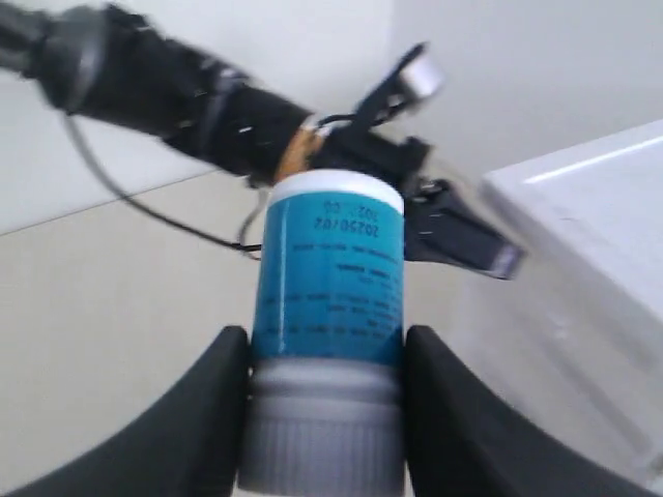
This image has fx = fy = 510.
Report the depth value at the surface at (x=492, y=360). [millimetres]
405 mm
Report the depth value at the surface at (x=169, y=297). [millimetres]
607 mm
Report the depth value at the surface at (x=609, y=87). [millimetres]
527 mm
Report the depth value at the surface at (x=578, y=417). [millimetres]
335 mm
Report the depth value at the surface at (x=613, y=452). [millimetres]
316 mm
Report the depth value at the surface at (x=640, y=457). [millimetres]
296 mm
